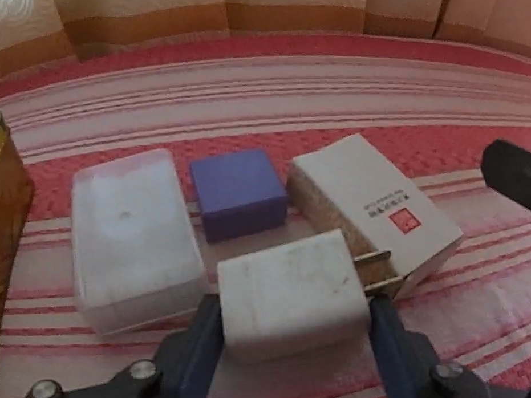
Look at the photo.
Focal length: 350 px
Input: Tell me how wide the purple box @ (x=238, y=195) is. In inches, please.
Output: ~1.5in.
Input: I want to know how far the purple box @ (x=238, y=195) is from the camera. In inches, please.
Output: ~5.8in.
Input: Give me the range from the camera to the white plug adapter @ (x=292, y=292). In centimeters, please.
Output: ~11.0cm.
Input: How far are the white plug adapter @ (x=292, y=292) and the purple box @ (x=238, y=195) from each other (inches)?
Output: ~2.2in.
